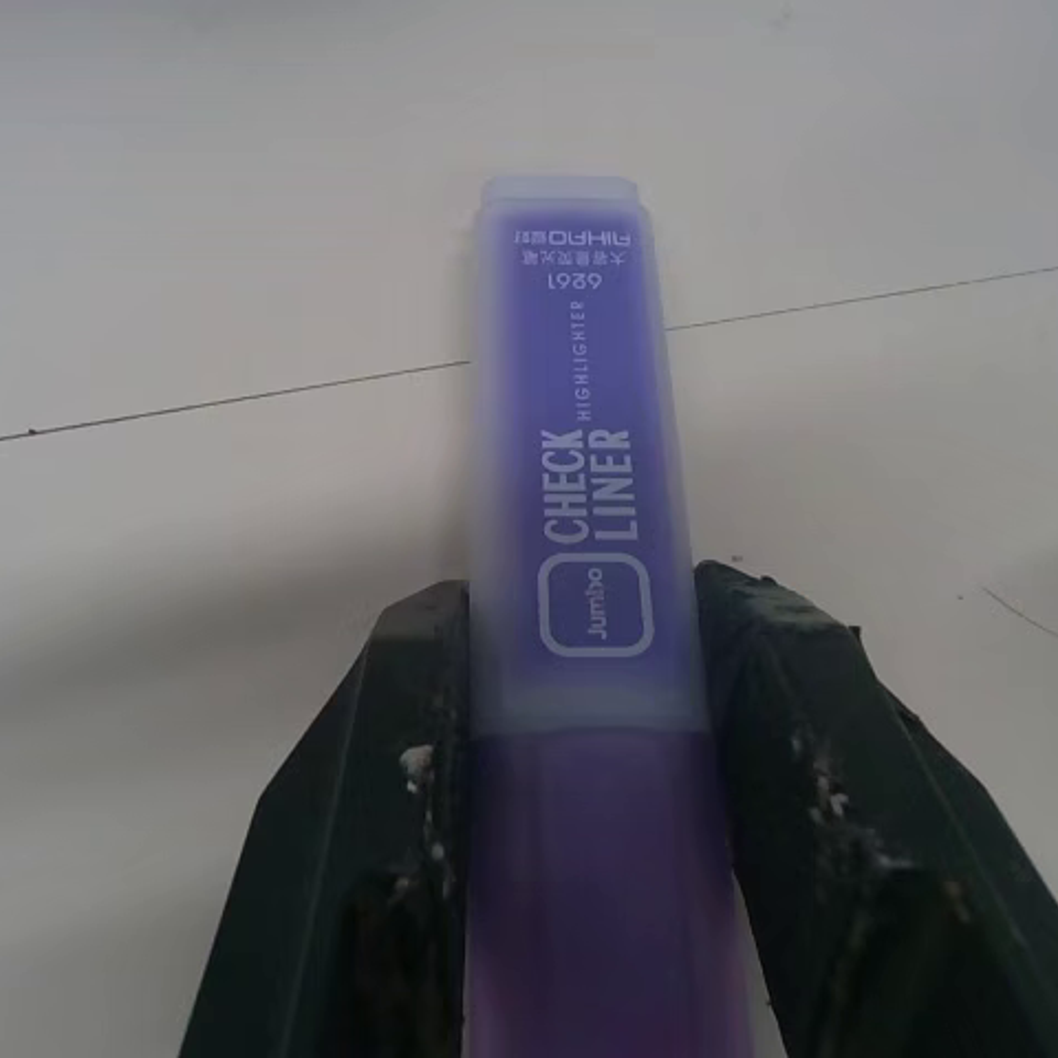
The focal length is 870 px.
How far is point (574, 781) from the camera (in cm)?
8.4
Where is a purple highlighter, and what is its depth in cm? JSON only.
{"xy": [605, 924], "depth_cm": 7.9}
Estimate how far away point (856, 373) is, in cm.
13.4
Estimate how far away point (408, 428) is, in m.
0.12
